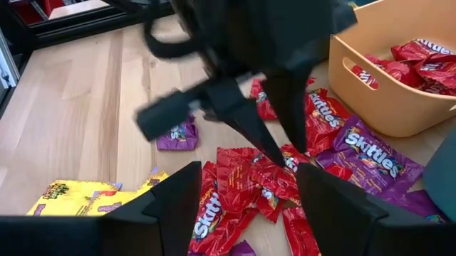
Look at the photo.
* **remaining gripper advance to the purple packet at pixel (x=383, y=170):** 0.095 m
* **fingertip-to-shiny yellow candy packet at pixel (x=64, y=201) displacement:** left 0.178 m, down 0.095 m and forward 0.097 m
* **claw tip to the orange bin at pixel (x=400, y=109) distance:** 0.173 m
* **Aim at the purple packet at pixel (x=383, y=170) image vertical direction:** down
* **left/right shift for the red packet at pixel (x=300, y=235):** right 0.049 m
* **remaining stroke from the gripper tips to the red packet at pixel (x=300, y=235):** 0.055 m
* **Up or down in image to aim the fingers at the red packet at pixel (x=300, y=235):** down
